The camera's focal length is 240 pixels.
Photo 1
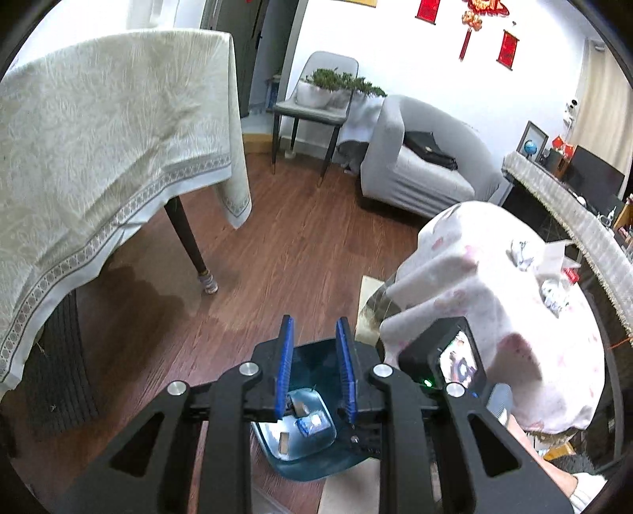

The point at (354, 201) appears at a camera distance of 135.6cm.
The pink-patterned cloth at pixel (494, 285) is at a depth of 23.6cm.
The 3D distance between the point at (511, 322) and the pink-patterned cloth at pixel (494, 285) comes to 5.3cm.
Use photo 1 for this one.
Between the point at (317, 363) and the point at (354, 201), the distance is 105.0cm.
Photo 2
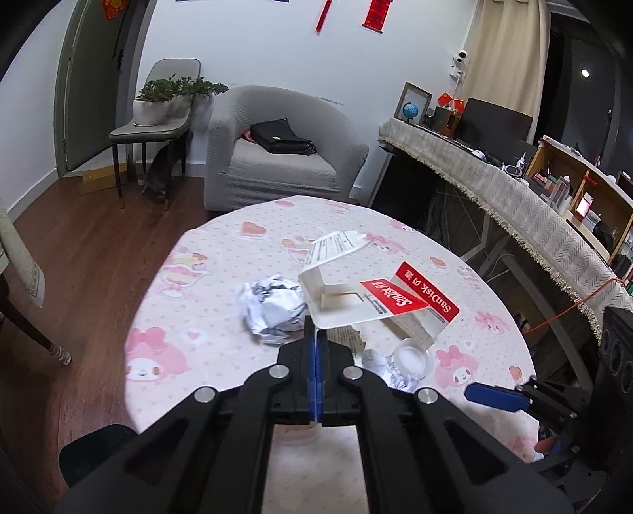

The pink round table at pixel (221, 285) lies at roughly 20.9cm from the camera.
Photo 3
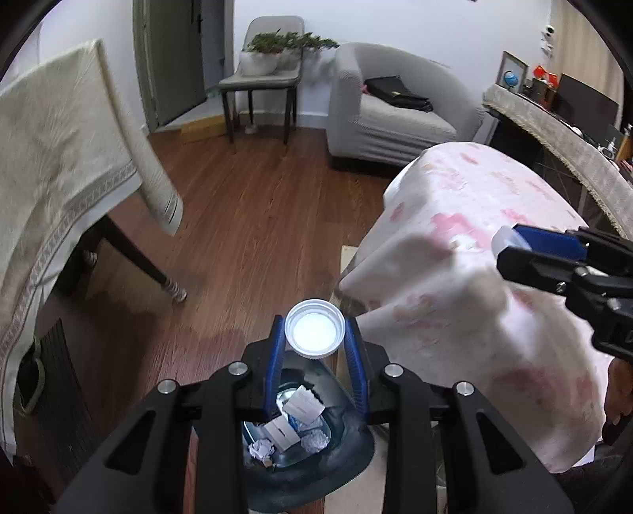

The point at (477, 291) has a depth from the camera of 14.2cm.
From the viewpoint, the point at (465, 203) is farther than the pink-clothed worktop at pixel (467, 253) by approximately 4.1cm.
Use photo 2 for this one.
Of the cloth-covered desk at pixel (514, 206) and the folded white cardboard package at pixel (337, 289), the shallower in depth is the folded white cardboard package.
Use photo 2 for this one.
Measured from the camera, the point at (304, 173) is 100.9cm away.
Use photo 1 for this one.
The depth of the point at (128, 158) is 22.1cm.
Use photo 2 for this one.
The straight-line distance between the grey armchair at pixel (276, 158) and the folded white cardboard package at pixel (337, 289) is 101.5cm.
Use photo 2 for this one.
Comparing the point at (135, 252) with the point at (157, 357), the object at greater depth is the point at (135, 252).
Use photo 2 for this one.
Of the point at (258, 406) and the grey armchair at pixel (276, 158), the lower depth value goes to the point at (258, 406).
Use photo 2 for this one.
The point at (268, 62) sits 107.3cm from the camera.
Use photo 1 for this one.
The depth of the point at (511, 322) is 20.2cm.
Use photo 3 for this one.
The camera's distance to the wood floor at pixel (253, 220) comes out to 90.0cm.
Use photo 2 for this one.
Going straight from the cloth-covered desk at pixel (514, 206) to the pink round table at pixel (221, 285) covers 96.0cm.
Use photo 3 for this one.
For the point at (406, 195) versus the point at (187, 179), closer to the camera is the point at (406, 195).
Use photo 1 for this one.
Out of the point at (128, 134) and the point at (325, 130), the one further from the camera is the point at (325, 130).
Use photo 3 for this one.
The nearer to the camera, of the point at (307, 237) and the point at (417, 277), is the point at (417, 277).
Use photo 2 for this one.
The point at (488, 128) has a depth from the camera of 105.9cm.
